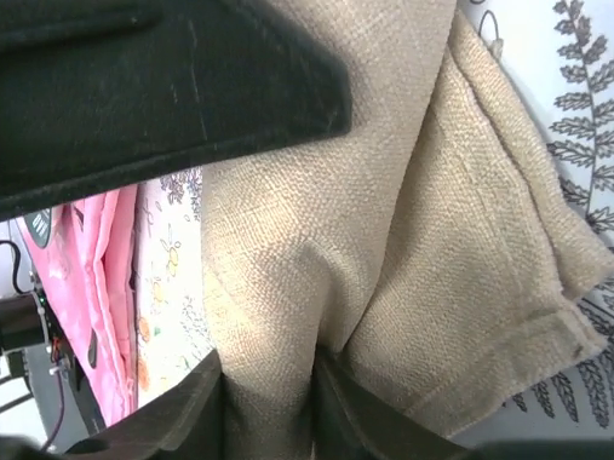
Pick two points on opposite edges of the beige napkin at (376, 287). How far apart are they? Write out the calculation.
Physical size ≈ 8.3 cm
Edges: (205, 292), (597, 281)
Apparent size = sqrt((597 - 205)^2 + (292 - 281)^2) = 392 px
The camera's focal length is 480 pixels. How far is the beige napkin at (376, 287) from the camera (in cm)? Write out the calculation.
Distance from the camera = focal length * physical size / apparent size = 480 * 8.3 / 392 = 10.2 cm
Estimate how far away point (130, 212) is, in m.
0.261
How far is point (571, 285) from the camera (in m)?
0.089
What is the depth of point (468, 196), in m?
0.099
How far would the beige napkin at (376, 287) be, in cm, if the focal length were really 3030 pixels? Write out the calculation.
Distance from the camera = focal length * physical size / apparent size = 3030 * 8.3 / 392 = 64.2 cm
